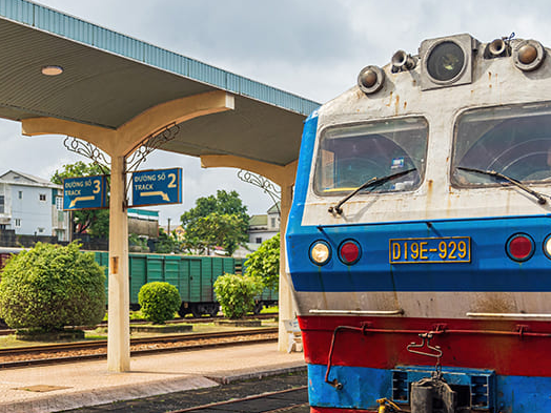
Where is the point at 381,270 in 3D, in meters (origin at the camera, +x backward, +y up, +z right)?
(-6.77, -0.51, 0.84)

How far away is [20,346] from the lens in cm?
1994

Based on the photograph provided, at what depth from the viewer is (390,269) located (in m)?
6.73

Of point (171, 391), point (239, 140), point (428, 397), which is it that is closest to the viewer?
point (428, 397)

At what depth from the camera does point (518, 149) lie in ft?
21.5

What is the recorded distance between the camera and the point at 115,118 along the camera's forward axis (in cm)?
1489

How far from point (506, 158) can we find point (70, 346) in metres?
15.9

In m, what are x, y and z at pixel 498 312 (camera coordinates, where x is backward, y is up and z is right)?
(-6.38, -0.79, 1.66)

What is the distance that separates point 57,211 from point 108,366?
201ft

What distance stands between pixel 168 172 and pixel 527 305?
9.76 metres

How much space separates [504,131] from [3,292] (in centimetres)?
1760

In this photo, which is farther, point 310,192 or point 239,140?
point 239,140

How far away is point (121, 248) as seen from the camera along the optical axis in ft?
49.3

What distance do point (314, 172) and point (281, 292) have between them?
13.3m

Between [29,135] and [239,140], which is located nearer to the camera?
[29,135]

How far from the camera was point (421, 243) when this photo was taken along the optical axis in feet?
21.7

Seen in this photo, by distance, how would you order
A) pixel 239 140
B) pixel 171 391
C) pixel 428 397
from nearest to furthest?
1. pixel 428 397
2. pixel 171 391
3. pixel 239 140

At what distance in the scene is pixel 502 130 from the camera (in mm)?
6683

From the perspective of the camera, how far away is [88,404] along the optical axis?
11982mm

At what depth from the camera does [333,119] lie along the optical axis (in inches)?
292

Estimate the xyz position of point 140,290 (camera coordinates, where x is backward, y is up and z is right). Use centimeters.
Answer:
(-3012, -302, -485)

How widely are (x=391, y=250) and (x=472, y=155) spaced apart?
38.1 inches

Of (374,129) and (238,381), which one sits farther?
(238,381)
